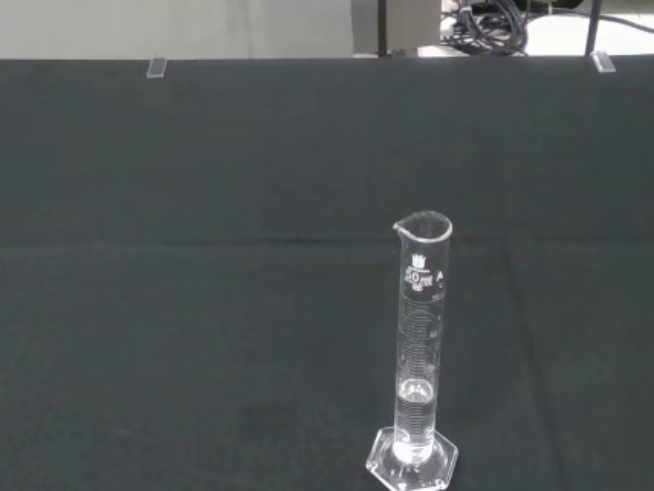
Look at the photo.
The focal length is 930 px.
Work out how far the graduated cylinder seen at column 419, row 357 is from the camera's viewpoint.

54.0 cm

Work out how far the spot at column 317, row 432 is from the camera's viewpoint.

63.8 cm

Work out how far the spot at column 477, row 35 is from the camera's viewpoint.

265.3 cm

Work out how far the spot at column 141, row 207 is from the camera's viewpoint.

84.9 cm

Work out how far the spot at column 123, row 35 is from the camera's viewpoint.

209.1 cm

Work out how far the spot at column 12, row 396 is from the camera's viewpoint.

67.2 cm

